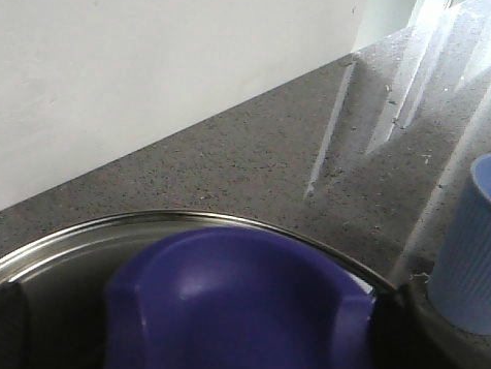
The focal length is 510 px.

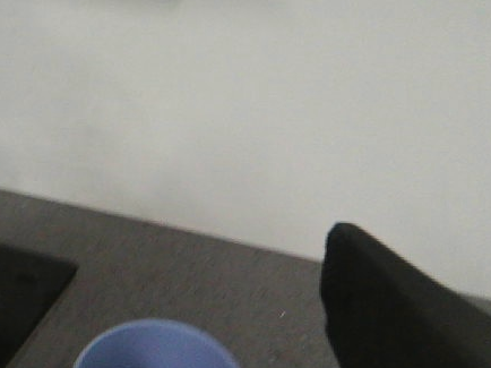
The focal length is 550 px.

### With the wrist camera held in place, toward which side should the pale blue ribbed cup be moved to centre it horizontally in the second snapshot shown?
right

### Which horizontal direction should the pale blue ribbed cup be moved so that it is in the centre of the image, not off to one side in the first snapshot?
left

